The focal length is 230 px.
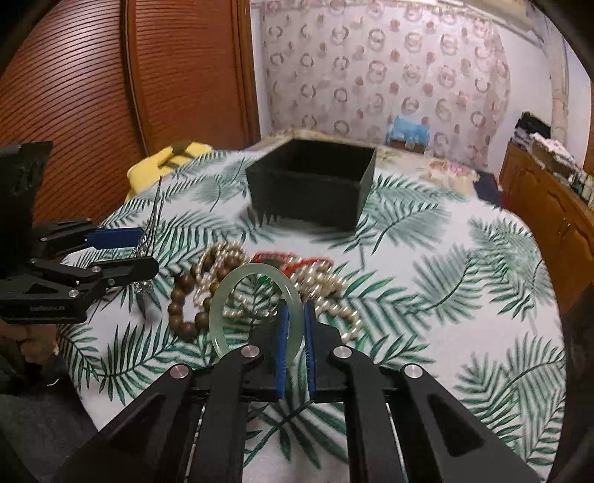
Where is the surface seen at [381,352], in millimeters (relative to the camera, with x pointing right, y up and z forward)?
(60, -71, 141)

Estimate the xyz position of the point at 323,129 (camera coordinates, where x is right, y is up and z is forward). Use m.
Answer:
(0.267, 1.176, 2.003)

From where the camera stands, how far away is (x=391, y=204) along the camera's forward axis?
27.1 centimetres

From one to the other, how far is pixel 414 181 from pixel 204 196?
1.058 feet

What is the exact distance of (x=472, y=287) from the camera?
17.0 cm

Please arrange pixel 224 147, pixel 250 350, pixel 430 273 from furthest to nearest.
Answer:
pixel 224 147
pixel 430 273
pixel 250 350

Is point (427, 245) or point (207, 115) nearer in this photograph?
point (427, 245)

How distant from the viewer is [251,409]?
0.386ft

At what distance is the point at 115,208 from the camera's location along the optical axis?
708mm

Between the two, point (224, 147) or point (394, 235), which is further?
point (224, 147)

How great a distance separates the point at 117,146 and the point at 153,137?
0.171 metres

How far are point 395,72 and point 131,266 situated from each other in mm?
2179

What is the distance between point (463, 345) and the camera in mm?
132

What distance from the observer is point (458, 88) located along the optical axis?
1.169 m

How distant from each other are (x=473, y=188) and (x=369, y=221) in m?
1.103

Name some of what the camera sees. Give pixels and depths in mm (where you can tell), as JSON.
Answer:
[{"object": "black box", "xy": [310, 185], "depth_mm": 217}, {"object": "jade bangle", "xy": [256, 309]}]

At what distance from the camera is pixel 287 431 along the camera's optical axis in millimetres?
107

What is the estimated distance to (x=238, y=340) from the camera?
15.5cm
